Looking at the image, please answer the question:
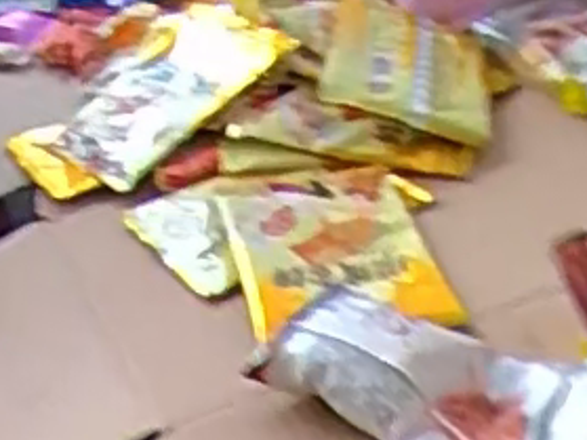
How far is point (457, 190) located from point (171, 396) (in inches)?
9.19

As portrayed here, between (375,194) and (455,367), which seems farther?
(375,194)

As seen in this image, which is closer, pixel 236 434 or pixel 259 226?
pixel 236 434

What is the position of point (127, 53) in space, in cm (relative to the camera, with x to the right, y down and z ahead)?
(-12.3, -12.3, 89.0)

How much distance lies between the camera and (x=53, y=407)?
0.597 metres

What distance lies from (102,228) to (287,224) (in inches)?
4.57

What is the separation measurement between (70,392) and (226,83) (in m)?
0.274

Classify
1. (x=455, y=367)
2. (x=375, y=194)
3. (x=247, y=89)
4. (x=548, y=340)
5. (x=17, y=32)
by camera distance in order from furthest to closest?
1. (x=17, y=32)
2. (x=247, y=89)
3. (x=375, y=194)
4. (x=548, y=340)
5. (x=455, y=367)

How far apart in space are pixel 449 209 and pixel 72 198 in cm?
23.1

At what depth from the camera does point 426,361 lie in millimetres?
543

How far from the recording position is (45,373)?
2.041 feet

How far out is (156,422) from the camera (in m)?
0.570

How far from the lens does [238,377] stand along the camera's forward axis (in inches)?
22.31

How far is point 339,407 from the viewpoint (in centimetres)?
53.9

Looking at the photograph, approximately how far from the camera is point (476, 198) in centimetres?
71.4

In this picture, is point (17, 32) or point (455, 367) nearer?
point (455, 367)

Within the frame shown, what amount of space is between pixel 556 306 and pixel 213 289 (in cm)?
18.0

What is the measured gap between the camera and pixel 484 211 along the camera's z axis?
70.0 centimetres

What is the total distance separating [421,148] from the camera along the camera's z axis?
2.434 feet

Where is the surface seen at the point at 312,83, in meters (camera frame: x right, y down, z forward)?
(0.012, -0.088, 0.782)

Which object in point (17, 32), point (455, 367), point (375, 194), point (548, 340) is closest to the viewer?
point (455, 367)

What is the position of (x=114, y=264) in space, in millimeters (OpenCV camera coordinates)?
(-102, 25, 685)

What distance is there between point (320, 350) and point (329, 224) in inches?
5.52
